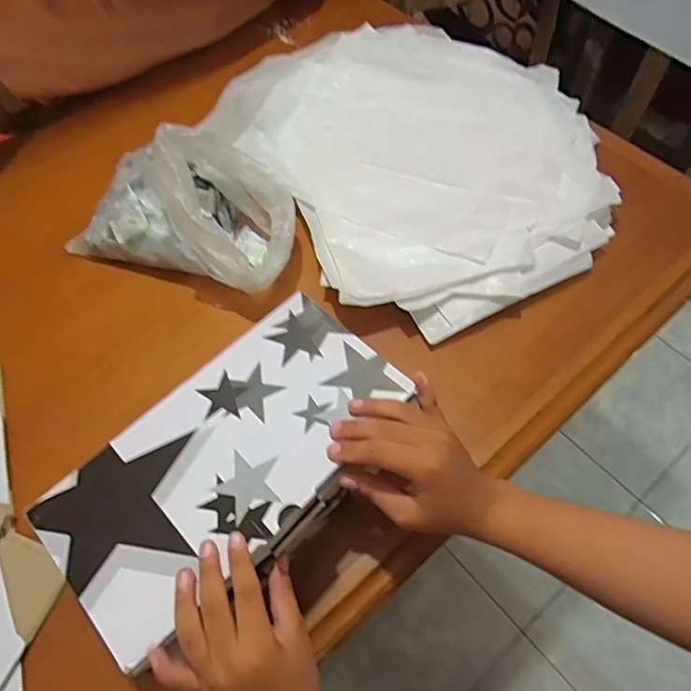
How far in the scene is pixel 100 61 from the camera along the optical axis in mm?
772

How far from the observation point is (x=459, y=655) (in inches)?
42.38

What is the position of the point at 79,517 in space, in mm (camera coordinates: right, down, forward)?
(-197, 128, 395)

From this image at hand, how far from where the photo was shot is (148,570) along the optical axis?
0.37 meters

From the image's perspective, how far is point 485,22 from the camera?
1764 mm

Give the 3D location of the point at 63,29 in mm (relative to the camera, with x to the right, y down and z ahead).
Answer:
(-384, -429, 724)

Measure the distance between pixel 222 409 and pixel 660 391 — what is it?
1240 millimetres

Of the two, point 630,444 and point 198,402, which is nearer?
point 198,402

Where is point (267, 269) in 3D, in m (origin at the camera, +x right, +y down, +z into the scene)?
(-0.082, -0.080, 0.561)

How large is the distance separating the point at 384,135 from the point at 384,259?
0.21 meters

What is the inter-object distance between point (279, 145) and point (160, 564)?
0.51 metres

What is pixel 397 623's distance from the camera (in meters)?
1.09

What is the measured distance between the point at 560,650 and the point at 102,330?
105.2 cm

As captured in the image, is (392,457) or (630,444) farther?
(630,444)

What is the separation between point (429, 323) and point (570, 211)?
21.1cm

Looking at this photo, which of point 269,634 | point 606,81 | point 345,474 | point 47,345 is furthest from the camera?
point 606,81

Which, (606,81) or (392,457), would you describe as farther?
(606,81)

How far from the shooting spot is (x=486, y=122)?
0.68 metres

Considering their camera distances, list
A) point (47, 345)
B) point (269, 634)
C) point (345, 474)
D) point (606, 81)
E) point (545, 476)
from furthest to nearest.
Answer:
point (606, 81) → point (545, 476) → point (47, 345) → point (345, 474) → point (269, 634)

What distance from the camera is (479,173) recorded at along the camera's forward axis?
2.108 feet

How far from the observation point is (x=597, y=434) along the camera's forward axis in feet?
4.23

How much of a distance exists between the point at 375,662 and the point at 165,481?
2.871 ft

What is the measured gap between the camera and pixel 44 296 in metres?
0.62
